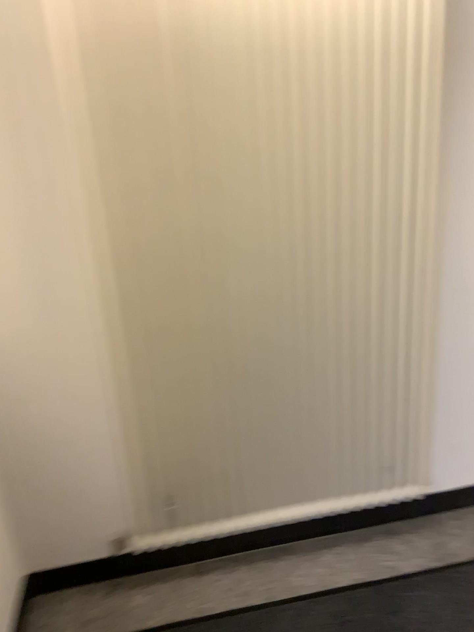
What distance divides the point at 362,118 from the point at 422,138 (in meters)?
0.19

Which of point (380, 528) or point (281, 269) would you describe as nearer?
point (281, 269)

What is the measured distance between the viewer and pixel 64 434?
165 cm

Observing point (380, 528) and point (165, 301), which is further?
point (380, 528)

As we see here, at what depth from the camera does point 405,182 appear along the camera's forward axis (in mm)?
1513

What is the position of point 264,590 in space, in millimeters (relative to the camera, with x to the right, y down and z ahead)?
(92, 912, 1695)

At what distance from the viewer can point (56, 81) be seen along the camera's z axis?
1.35 metres

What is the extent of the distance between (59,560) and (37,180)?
1253mm

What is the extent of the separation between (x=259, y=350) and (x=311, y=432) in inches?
13.6

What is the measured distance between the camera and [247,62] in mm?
1367

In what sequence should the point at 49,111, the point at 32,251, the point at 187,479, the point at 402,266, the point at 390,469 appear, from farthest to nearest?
the point at 390,469 → the point at 187,479 → the point at 402,266 → the point at 32,251 → the point at 49,111

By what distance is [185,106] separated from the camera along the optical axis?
4.42 ft

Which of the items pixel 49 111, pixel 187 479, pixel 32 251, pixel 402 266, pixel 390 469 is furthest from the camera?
pixel 390 469

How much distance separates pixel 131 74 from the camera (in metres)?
1.32

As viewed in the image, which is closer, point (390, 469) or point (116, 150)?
point (116, 150)

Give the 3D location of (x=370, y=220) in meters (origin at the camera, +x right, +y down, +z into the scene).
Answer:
(0.39, -0.26, 1.53)

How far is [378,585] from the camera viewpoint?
168cm

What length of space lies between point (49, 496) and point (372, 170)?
1.43 meters

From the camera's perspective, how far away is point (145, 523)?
1.74 meters

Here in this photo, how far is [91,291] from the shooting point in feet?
5.04

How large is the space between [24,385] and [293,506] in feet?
3.17

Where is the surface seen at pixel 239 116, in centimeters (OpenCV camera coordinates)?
(1, -51, 138)

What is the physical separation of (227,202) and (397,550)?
4.36 ft
